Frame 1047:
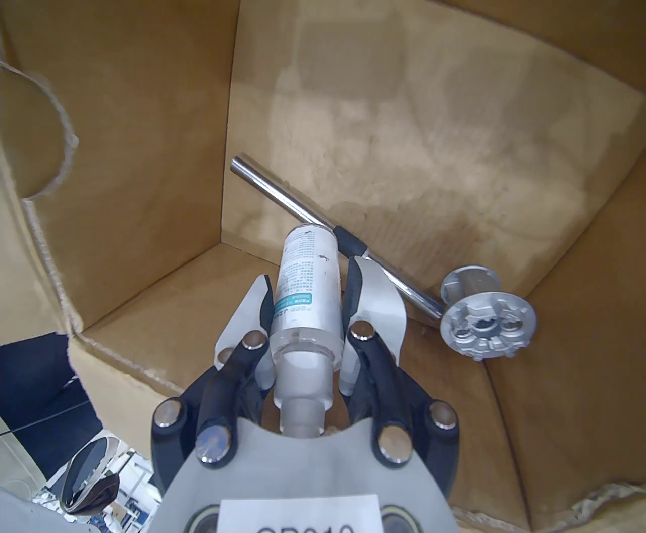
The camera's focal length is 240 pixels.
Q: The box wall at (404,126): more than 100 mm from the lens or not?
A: Yep.
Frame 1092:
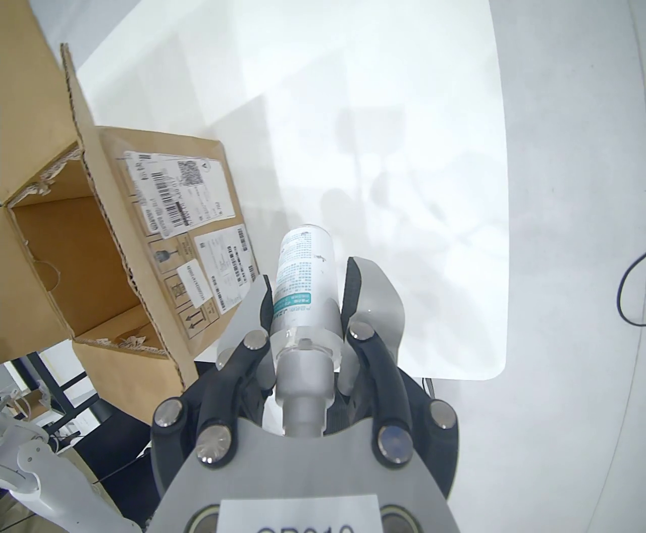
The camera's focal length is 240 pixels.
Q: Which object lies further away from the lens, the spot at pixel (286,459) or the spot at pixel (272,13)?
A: The spot at pixel (272,13).
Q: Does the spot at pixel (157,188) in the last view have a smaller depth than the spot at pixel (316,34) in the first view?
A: Nope.
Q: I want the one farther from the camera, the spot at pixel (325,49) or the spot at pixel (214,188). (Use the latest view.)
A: The spot at pixel (214,188).
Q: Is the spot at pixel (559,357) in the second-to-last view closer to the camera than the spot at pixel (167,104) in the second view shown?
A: Yep.
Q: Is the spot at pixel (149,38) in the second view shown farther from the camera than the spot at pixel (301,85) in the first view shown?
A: Yep.
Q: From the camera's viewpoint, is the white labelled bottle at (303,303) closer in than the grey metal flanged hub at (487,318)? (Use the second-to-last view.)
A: Yep.
